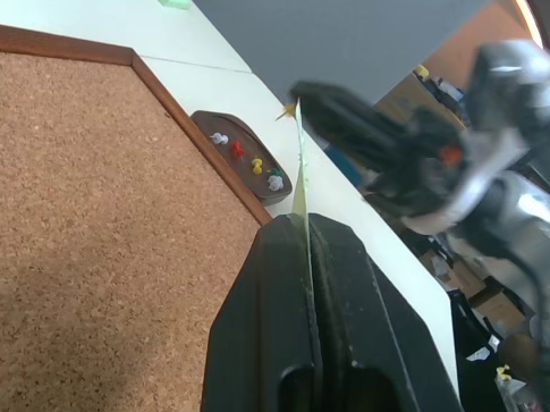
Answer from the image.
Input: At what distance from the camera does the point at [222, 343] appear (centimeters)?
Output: Approximately 6.4 centimeters.
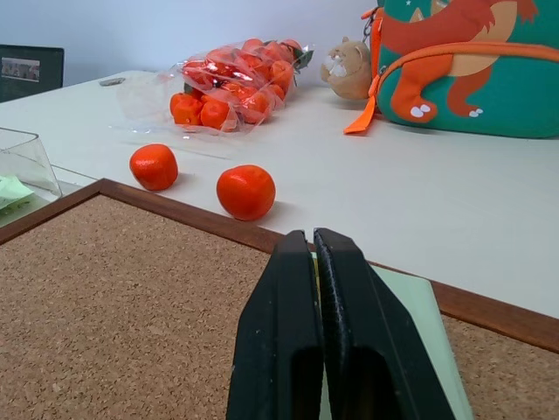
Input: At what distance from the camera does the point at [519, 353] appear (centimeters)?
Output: Approximately 13.8 centimeters.
